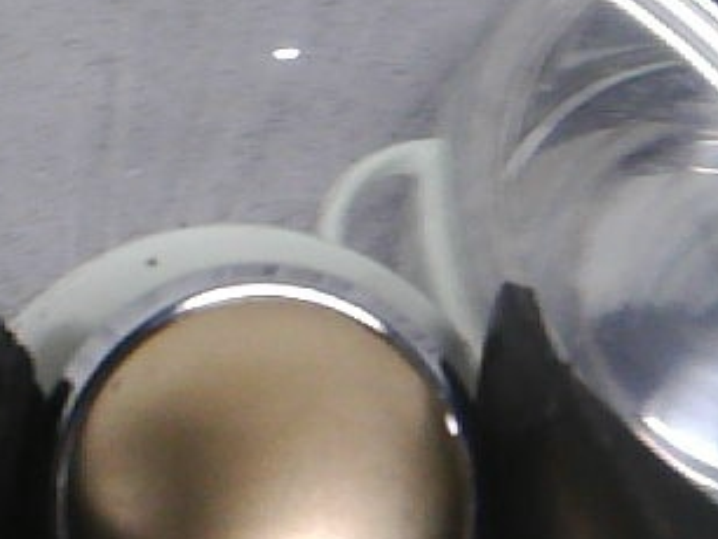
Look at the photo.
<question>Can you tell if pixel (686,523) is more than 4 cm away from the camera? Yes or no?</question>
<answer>Yes</answer>
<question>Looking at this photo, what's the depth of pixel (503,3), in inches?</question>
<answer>About 19.8 in from the camera.</answer>
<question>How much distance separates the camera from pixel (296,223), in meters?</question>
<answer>It's 0.461 m away.</answer>
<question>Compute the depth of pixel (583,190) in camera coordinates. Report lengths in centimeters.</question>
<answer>About 42.1 cm.</answer>
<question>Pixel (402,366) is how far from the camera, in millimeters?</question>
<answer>It's about 113 mm away.</answer>
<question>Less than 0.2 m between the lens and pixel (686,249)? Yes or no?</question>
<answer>No</answer>
